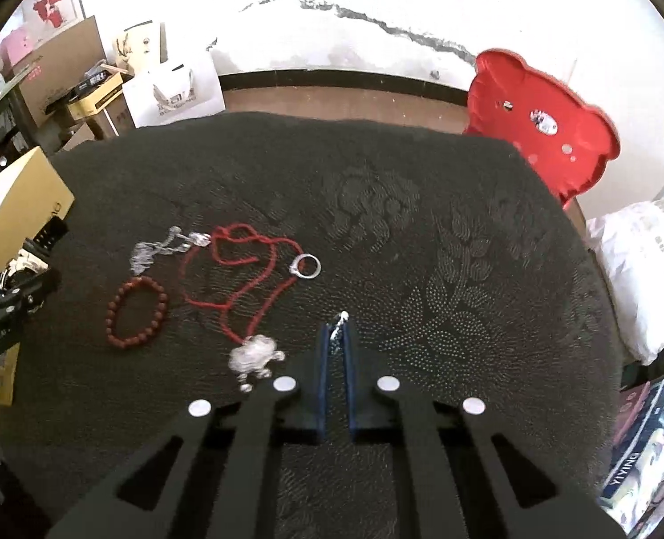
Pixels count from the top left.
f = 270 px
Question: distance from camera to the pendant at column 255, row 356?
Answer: Close to 161 mm.

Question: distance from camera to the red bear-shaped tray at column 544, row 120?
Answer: Close to 325 mm.

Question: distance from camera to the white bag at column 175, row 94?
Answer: Close to 861 mm.

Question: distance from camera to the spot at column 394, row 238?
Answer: Close to 217 mm.

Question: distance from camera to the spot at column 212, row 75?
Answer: Close to 917 mm.

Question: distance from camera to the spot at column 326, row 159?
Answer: Close to 262 mm.

